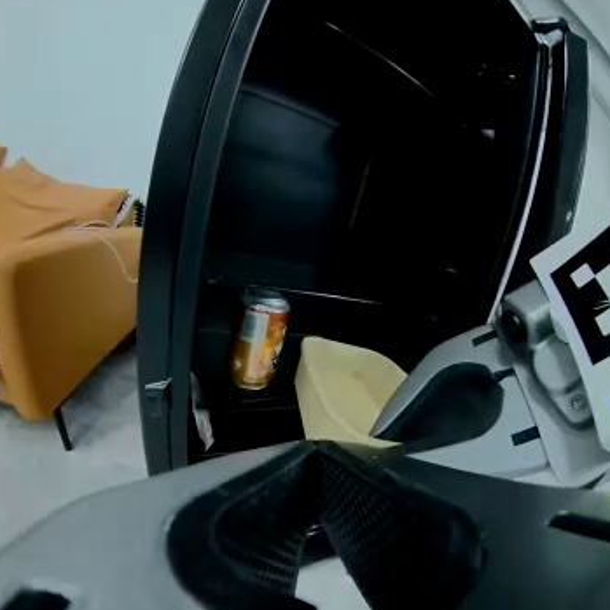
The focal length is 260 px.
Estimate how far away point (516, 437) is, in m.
0.098
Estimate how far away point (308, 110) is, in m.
0.394
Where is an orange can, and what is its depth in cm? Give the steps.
Location: (261, 338)
Edges: (237, 336), (281, 345)
Span in the image = sqrt((281 - 237)^2 + (345 - 336)^2) = 45 px
Real span ≈ 5.3 cm
Depth = focal length * real span / span in the image = 260 * 5.3 / 45 = 30.6 cm
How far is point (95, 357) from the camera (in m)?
0.650
